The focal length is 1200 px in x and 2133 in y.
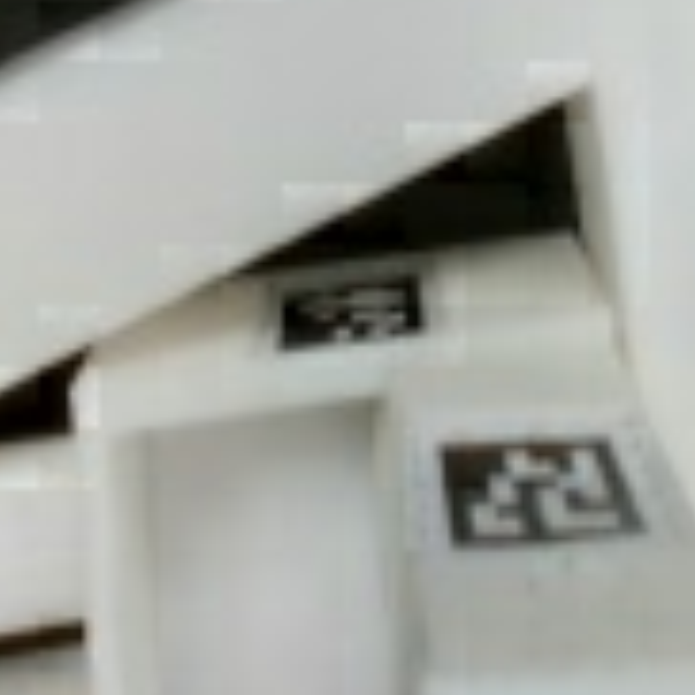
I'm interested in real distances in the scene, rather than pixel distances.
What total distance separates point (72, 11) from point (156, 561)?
4.8 cm

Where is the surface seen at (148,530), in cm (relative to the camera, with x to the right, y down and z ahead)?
(-2.9, 1.5, 18.4)

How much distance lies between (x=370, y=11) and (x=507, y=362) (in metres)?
0.031

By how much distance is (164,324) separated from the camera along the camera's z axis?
0.171 m

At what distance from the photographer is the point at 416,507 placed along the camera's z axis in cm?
12.6

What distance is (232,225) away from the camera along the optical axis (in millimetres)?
155

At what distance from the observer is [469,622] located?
0.107m

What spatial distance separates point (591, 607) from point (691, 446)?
0.180 ft

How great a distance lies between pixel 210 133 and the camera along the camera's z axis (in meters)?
0.153

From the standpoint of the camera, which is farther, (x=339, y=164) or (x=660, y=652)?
(x=339, y=164)

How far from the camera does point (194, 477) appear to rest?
18.8 cm

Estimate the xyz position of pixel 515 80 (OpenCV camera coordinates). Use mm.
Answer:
(21, -19, 151)

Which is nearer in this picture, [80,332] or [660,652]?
[660,652]

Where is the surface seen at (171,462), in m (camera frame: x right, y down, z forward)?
(-0.026, 0.010, 0.187)

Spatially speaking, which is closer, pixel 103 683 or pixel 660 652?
pixel 660 652

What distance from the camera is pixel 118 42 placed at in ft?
0.499

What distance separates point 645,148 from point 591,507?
40mm

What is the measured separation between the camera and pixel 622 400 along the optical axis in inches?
5.66

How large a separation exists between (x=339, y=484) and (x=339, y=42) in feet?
0.162

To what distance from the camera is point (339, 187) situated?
0.154 meters
